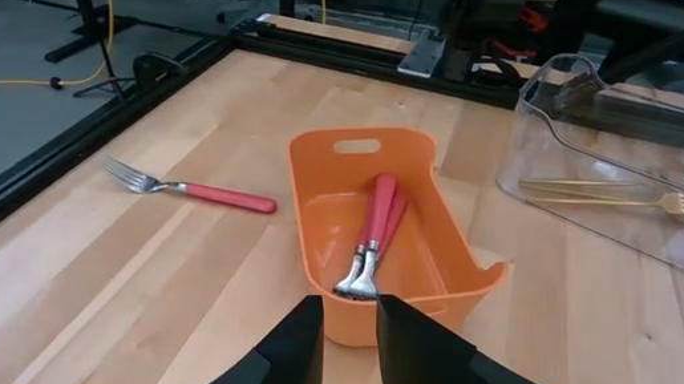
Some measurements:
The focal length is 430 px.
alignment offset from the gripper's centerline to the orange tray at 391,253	Right 2.7 in, down 3.9 in.
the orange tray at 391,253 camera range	16.0 in.
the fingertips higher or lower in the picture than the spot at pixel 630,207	Lower.
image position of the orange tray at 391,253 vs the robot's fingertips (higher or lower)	Higher.
